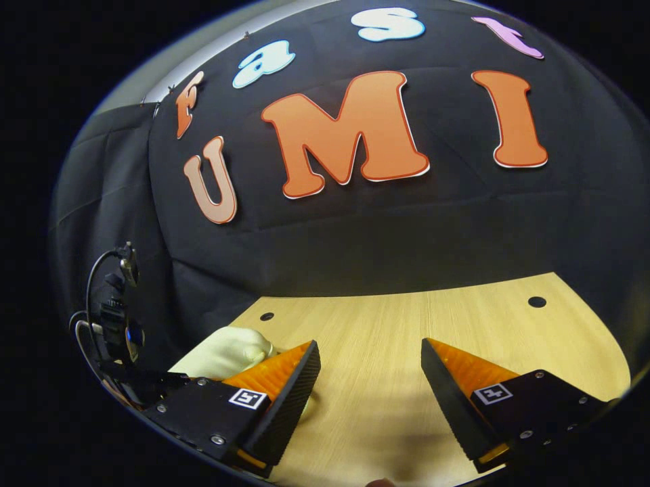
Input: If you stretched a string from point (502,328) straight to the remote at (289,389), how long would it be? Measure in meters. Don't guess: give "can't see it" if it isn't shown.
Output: can't see it
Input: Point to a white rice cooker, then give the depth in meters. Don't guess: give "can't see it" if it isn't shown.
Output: can't see it
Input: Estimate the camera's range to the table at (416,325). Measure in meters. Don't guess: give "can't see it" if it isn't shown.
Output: ~0.464 m
